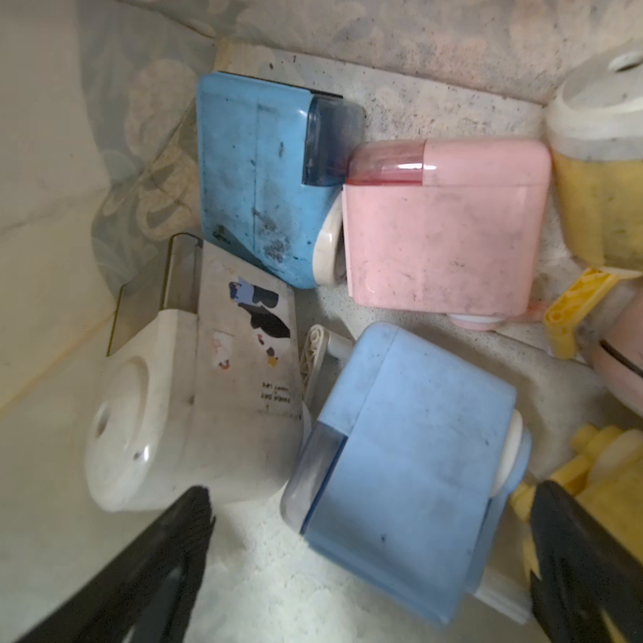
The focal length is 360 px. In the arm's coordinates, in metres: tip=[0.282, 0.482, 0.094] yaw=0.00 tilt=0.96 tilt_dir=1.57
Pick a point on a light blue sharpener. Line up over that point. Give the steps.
Light blue sharpener: at (409, 446)
Where the gripper would land: (368, 514)
Error right in the picture ≈ 0.014 m
Error up in the picture ≈ 0.019 m
Picture right, in the arm's axes = (cos(yaw), sin(yaw)) = (cos(0.00), sin(0.00)) = (1.000, 0.000)
Picture up, in the arm's axes = (-sin(yaw), cos(yaw)) = (0.000, 1.000)
Move = error right × picture right + error up × picture up = 0.014 × (1.000, 0.000) + 0.019 × (0.000, 1.000) = (0.014, 0.019) m
New position = tip + move = (0.282, 0.482) + (0.014, 0.019) = (0.296, 0.501) m
Length of the move = √(0.014² + 0.019²) = 0.024 m
Already lined up (within 0.02 m)? 0.024 ≥ 0.02, so no
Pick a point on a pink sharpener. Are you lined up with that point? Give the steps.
Pink sharpener: at (443, 233)
Where the gripper would land: (368, 514)
Error right in the picture ≈ 0.029 m
Error up in the picture ≈ 0.090 m
Picture right, in the arm's axes = (cos(yaw), sin(yaw)) = (cos(0.00), sin(0.00)) = (1.000, 0.000)
Picture up, in the arm's axes = (-sin(yaw), cos(yaw)) = (0.000, 1.000)
Move = error right × picture right + error up × picture up = 0.029 × (1.000, 0.000) + 0.090 × (0.000, 1.000) = (0.029, 0.090) m
New position = tip + move = (0.282, 0.482) + (0.029, 0.090) = (0.311, 0.572) m
Length of the move = √(0.029² + 0.090²) = 0.095 m
Lined up (within 0.02 m)? 0.095 ≥ 0.02, so no
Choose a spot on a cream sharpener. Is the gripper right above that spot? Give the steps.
Cream sharpener: at (198, 402)
Where the gripper would land: (368, 514)
Error right in the picture ≈ -0.056 m
Error up in the picture ≈ 0.030 m
Picture right, in the arm's axes = (cos(yaw), sin(yaw)) = (cos(0.00), sin(0.00)) = (1.000, 0.000)
Picture up, in the arm's axes = (-sin(yaw), cos(yaw)) = (0.000, 1.000)
Move = error right × picture right + error up × picture up = -0.056 × (1.000, 0.000) + 0.030 × (0.000, 1.000) = (-0.056, 0.030) m
New position = tip + move = (0.282, 0.482) + (-0.056, 0.030) = (0.226, 0.512) m
Length of the move = √((-0.056)² + 0.030²) = 0.064 m
Lined up (within 0.02 m)? 0.064 ≥ 0.02, so no
